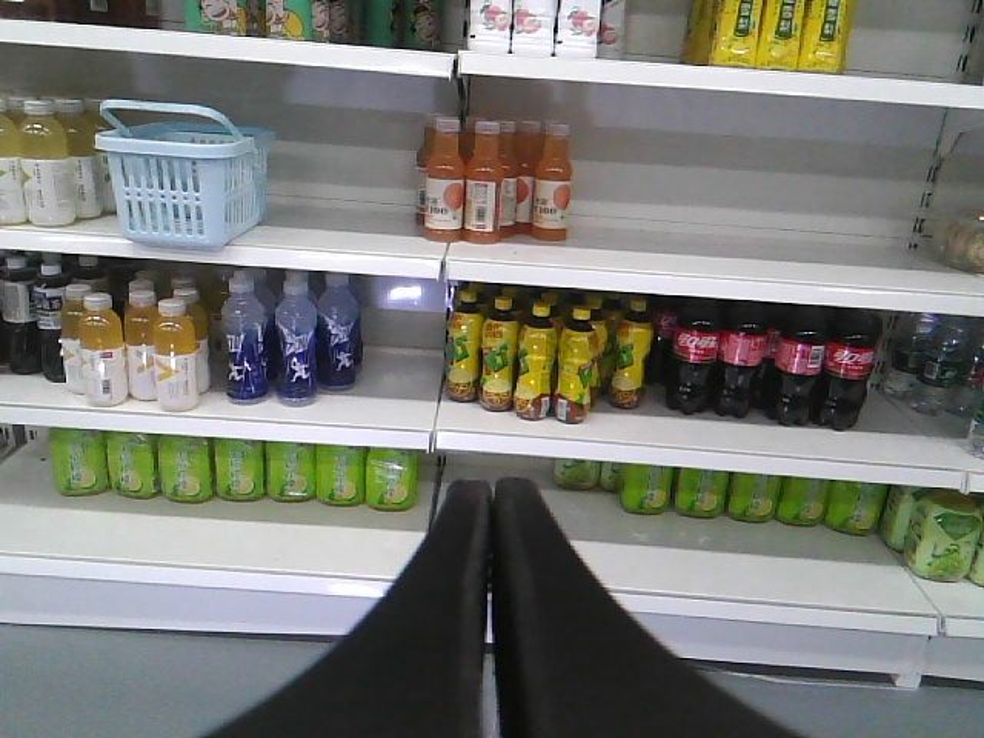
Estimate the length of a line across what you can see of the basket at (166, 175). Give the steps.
Actual size ≈ 25.7 cm
Edges: (109, 171), (268, 182)
Size in the image = √((268 − 109)² + (182 − 171)²) = 159 px
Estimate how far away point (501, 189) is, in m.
1.267
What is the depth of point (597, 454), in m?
1.141
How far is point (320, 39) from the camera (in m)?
1.160
